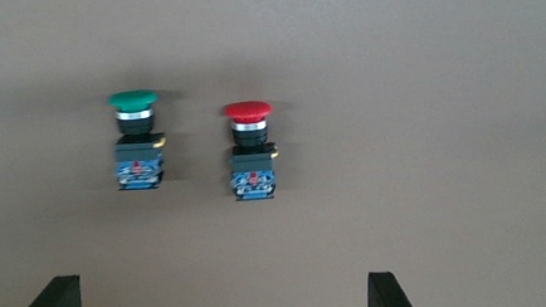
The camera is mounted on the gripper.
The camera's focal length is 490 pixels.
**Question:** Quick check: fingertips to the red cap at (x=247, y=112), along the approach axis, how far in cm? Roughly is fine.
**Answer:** 23 cm.

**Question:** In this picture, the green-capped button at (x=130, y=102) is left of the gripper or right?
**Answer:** Left.

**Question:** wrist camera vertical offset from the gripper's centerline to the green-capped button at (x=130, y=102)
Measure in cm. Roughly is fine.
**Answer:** 4 cm up.

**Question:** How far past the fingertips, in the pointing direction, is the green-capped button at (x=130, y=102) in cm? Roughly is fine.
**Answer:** 23 cm.

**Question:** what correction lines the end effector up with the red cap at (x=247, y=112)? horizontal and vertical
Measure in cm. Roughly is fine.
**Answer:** 1 cm right, 3 cm up.

